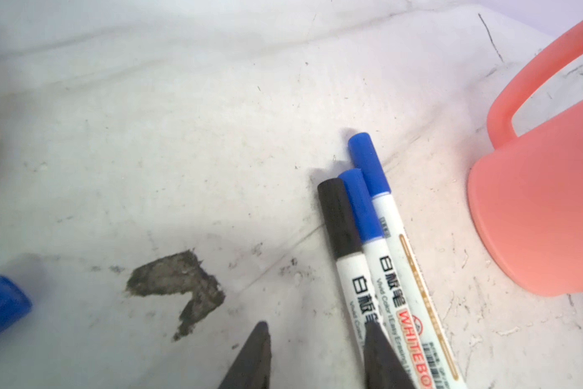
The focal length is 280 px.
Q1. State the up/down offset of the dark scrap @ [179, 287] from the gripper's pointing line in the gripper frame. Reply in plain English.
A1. Offset is 8 millimeters up.

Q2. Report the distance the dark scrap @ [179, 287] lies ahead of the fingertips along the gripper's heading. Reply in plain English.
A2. 15 millimeters forward.

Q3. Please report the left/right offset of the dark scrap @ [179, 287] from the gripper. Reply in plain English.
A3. 51 millimeters left or so.

